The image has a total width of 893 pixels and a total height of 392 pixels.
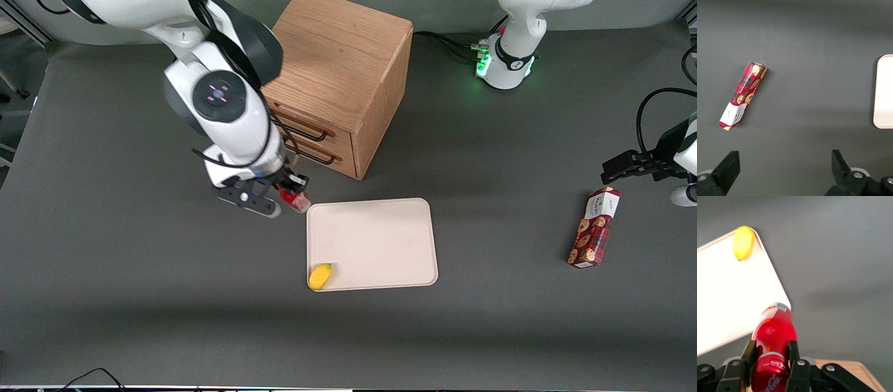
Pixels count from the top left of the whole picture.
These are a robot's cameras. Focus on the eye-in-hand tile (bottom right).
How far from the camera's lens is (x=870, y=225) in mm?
456

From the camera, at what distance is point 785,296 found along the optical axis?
46.7 cm

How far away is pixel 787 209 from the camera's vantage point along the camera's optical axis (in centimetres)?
42.9

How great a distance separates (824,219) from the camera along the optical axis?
0.442 m

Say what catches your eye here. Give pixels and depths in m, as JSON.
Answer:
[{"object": "bottle", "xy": [773, 339], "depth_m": 0.151}]

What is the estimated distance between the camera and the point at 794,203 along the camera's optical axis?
0.428 m

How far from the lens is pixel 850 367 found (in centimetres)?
49.0

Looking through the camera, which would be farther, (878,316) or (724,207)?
(878,316)

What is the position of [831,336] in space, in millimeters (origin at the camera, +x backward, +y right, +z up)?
(-501, 104, -123)

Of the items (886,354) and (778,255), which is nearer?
(778,255)

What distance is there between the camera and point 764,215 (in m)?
0.426

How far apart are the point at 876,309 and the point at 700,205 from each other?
1.818 ft

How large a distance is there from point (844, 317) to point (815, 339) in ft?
0.348

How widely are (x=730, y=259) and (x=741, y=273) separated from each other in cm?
4.6

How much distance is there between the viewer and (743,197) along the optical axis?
41.4cm

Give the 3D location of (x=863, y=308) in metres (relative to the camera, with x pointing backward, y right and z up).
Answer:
(-0.495, 0.195, -0.042)

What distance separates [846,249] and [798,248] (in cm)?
12.8

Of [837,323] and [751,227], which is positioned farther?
[837,323]
